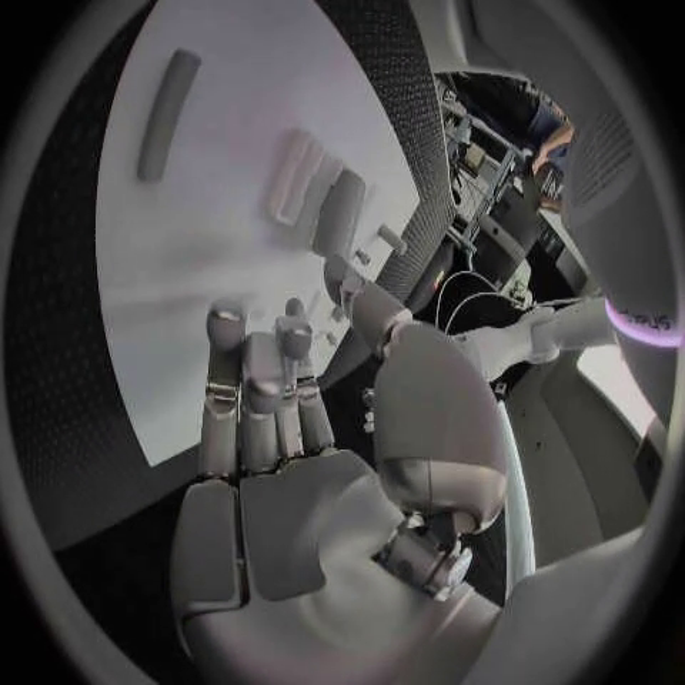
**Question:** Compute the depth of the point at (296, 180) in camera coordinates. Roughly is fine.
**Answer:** 0.12 metres.

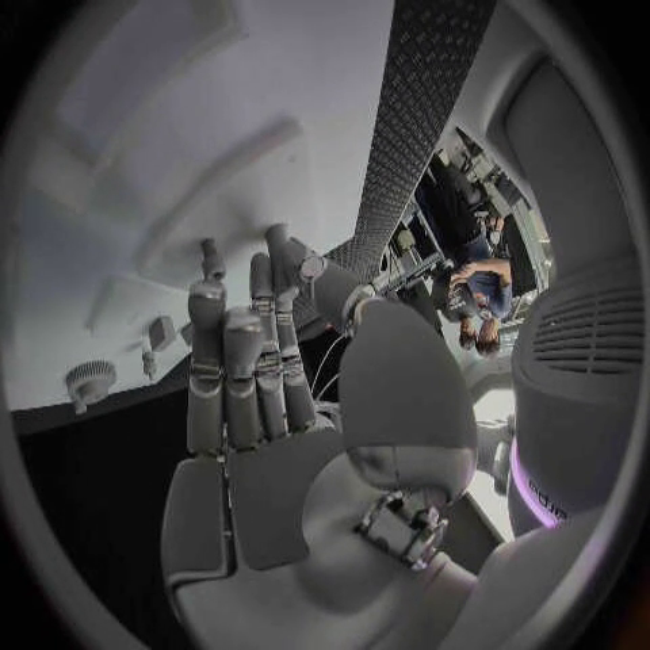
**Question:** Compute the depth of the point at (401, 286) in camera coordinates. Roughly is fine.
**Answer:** 1.22 metres.

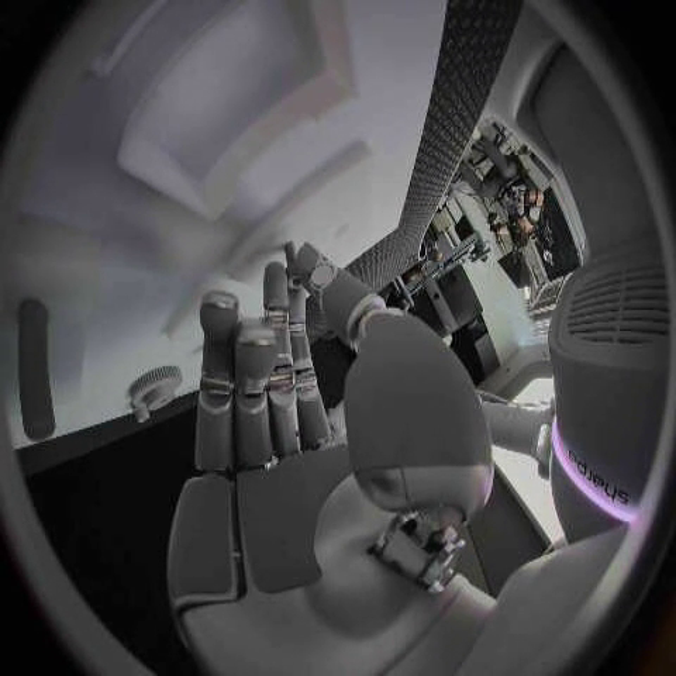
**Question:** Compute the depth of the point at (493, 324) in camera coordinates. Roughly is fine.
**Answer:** 2.44 metres.

